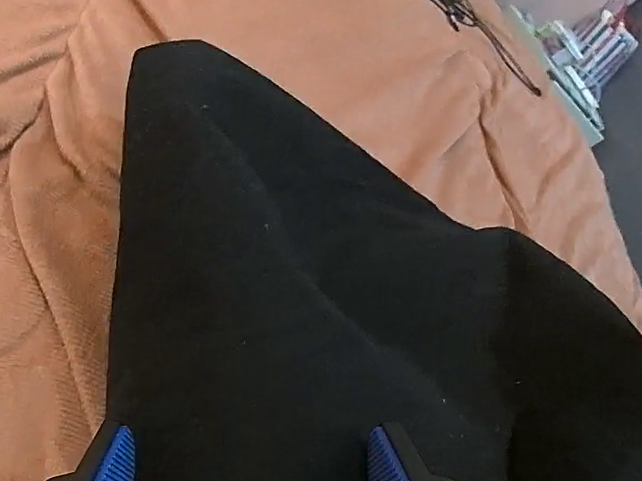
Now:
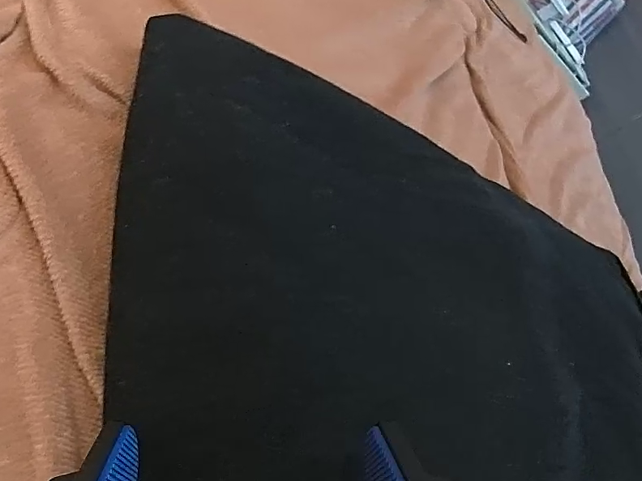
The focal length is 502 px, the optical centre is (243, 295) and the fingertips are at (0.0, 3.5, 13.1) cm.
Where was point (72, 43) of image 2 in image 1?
[94, 133]
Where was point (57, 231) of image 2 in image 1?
[82, 336]
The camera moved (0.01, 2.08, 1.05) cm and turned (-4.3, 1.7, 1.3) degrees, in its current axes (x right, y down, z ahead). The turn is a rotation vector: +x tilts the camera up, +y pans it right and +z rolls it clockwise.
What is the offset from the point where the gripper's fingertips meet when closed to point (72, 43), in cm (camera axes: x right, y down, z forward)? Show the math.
Match in image 1: (94, 133)
Lens distortion: too large to triangulate
Estimated depth ≈ 17.2 cm
Right of the camera ≈ -6.8 cm
Down from the camera ≈ -10.0 cm
From the fingertips = (right, down, depth) - fingertips = (-6.8, -10.0, 17.2) - (0.0, 3.5, 13.1) = (-6.8, -13.5, 4.1) cm
Between the fingers? no
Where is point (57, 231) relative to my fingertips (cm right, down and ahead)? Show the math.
Match in image 1: (82, 336)
Lens distortion: small
Without the rotation = (82, 336) rotated by (4.3, -1.7, -1.3) degrees = (67, 302)
Shift in y = 302 - 231 = 71 px
Pixels from centre = 302 - 295 = 7 px
Depth = (focal length * move down - pixels from centre * move ahead) / shift = (502 * 2.08 - 7 * 1.05) / 71 = (1044.16 - 7.35) / 71 = 1036.81 / 71 = 14.6 cm
Right of the camera ≈ -5.7 cm
Down from the camera ≈ -2.0 cm
From the fingertips = (right, down, depth) - fingertips = (-5.7, -2.0, 14.6) - (0.0, 3.5, 13.1) = (-5.7, -5.5, 1.5) cm
Between the fingers? no
